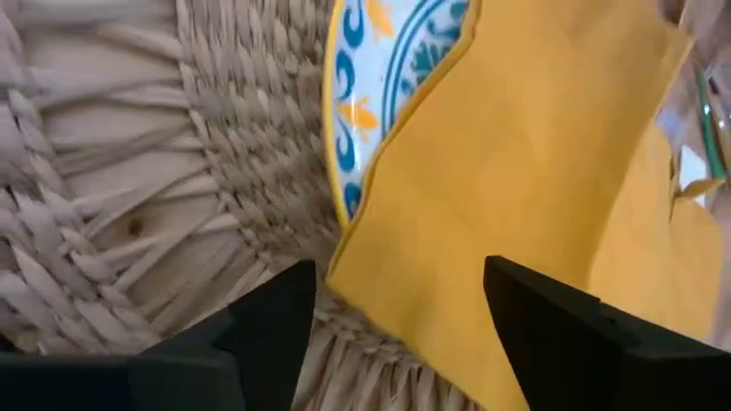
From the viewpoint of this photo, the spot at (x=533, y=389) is 8.1 cm away.
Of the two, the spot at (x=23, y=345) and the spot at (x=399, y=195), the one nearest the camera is the spot at (x=23, y=345).
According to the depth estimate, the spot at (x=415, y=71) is 13.4 cm from the camera.
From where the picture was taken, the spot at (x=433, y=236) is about 13.0 cm away.
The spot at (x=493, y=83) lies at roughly 15.2 cm from the camera.
